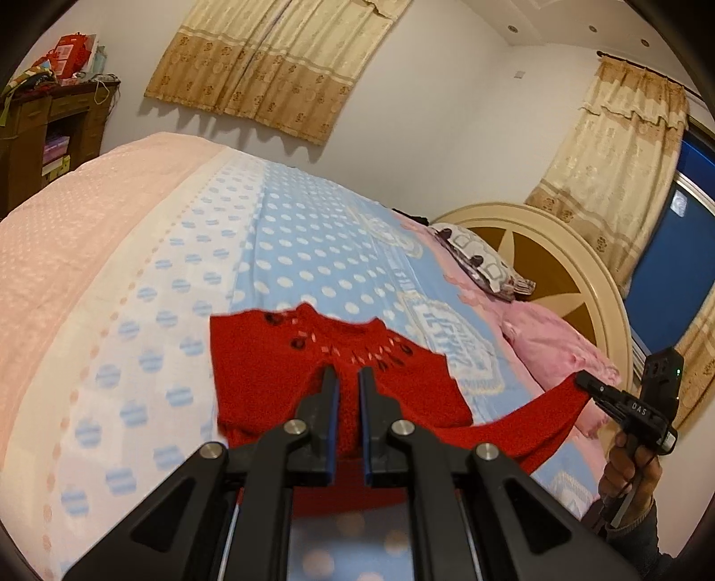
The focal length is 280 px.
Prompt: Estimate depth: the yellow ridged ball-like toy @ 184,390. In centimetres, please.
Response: This photo doesn't show any yellow ridged ball-like toy.

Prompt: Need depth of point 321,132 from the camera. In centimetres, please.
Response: 173.7cm.

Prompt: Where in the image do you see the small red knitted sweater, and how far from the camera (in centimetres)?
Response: 268,380, 29.8cm

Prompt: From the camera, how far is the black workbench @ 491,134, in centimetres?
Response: I don't see the black workbench anywhere in the frame.

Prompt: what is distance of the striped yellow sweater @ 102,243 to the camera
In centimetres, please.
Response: I can't tell, because I don't see any striped yellow sweater.

